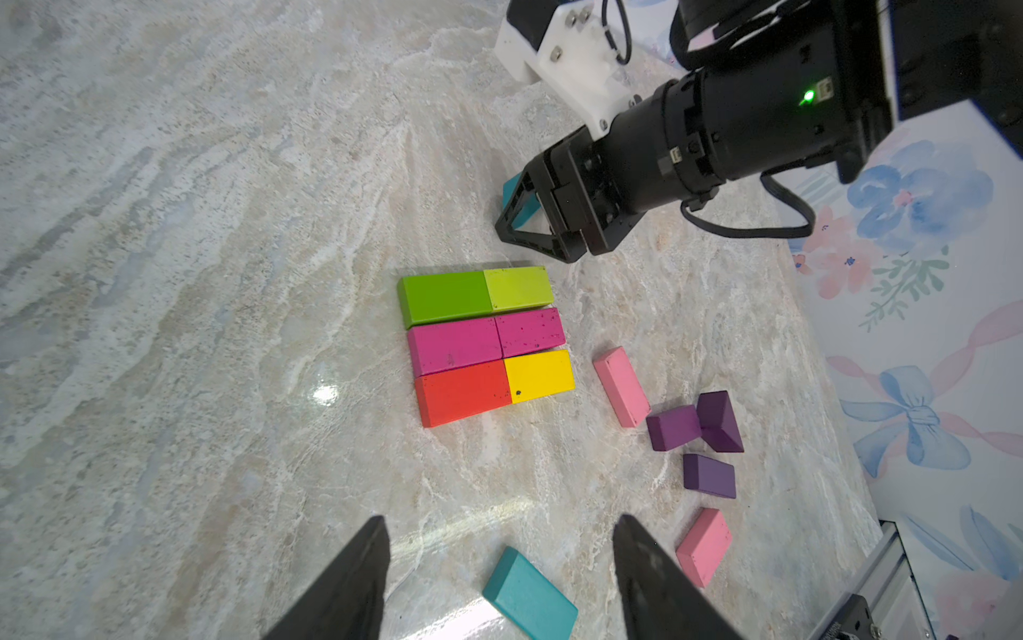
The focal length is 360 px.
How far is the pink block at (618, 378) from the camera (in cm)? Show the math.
Physical size ~ 6.3 cm
Opposite edges: (606, 352), (639, 423)
Size in the image = sqrt((639 - 606)**2 + (423 - 352)**2) = 78 px
Depth = focal length * physical size / size in the image = 360 * 6.3 / 78 = 29.1 cm
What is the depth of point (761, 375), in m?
0.460
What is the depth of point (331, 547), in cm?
18.6
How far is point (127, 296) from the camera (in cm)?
16.9
